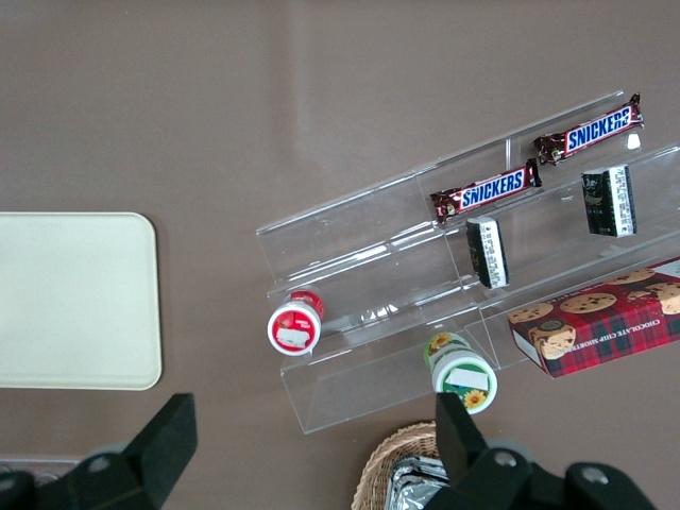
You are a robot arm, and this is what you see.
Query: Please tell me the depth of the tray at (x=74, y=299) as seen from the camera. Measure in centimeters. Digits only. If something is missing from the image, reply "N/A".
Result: 61.1
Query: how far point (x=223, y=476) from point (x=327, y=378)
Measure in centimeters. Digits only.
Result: 23.8
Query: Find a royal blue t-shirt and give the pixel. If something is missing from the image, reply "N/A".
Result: N/A
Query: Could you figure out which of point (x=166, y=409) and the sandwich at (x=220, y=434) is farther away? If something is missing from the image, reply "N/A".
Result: N/A
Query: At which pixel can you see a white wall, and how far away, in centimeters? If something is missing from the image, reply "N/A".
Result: N/A
